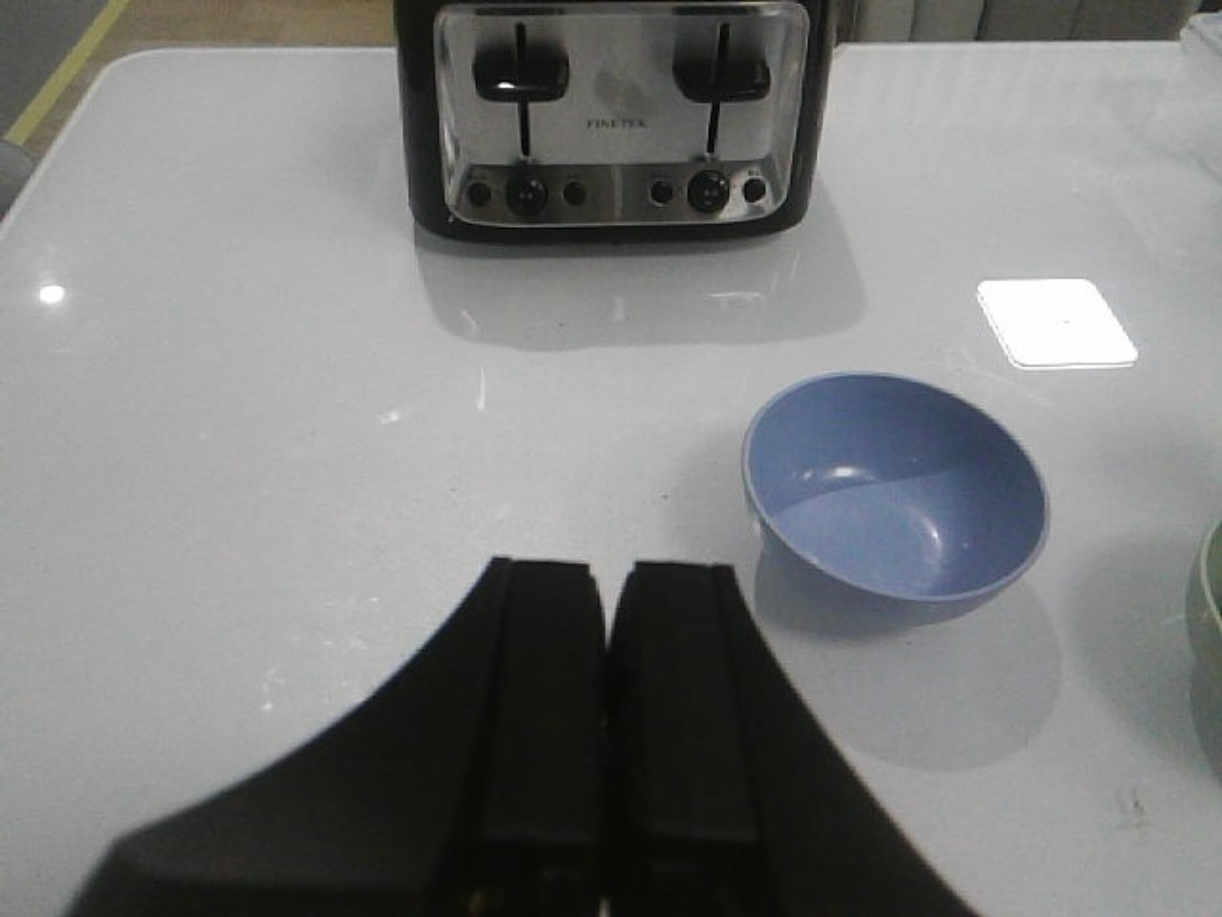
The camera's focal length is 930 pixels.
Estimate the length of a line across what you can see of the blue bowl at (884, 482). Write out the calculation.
Real size ≈ 13.3 cm
Edge pixels: (744, 451), (1044, 526)
Size in the image = √((1044 - 744)² + (526 - 451)²) = 309 px
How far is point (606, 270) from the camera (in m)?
0.617
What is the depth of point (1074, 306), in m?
0.600
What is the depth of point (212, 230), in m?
0.637
